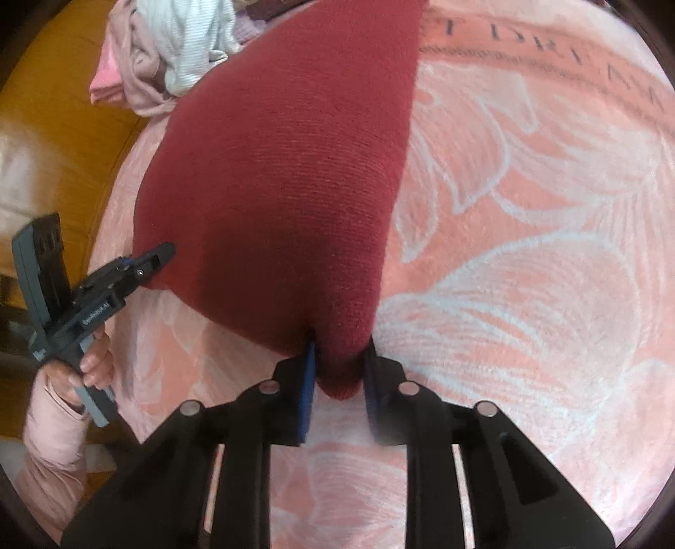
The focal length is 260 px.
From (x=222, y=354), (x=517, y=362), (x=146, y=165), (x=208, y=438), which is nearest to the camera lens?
(x=208, y=438)

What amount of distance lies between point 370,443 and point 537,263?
0.403ft

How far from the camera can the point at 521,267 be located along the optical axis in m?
0.102

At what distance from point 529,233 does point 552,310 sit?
0.129ft

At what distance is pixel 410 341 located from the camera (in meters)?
0.119

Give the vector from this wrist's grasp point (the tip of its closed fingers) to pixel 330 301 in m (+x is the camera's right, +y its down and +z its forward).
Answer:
(-0.005, -0.026, -0.018)

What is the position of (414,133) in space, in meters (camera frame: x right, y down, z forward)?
(0.047, -0.089, 0.139)

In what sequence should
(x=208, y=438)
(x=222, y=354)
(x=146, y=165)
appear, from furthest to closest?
(x=146, y=165) → (x=222, y=354) → (x=208, y=438)

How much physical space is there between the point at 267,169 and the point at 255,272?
0.180ft

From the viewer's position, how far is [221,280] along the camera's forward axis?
15.0 centimetres

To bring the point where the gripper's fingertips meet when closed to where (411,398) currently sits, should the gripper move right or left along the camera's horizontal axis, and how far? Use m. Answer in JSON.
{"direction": "right", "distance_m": 0.022}

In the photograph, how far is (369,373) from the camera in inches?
3.57

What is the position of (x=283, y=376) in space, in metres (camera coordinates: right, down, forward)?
(-0.020, 0.036, 0.087)

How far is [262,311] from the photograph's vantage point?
13.8 centimetres

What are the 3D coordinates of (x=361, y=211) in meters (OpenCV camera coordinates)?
(0.010, -0.029, 0.111)

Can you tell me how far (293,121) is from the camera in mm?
115

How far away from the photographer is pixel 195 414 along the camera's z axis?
2.46 inches

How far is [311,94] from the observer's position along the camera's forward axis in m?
0.114

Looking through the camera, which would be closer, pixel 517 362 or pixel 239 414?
pixel 239 414

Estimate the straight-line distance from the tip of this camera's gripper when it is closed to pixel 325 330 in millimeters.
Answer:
23

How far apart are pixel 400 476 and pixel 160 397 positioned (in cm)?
24.4

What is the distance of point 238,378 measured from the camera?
159 millimetres

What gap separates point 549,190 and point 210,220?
201 millimetres

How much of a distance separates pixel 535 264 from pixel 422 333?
2.62 inches

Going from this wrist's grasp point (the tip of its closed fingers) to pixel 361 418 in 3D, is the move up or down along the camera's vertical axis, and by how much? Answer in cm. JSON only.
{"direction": "down", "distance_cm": 3.6}

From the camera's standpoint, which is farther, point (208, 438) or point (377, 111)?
point (377, 111)
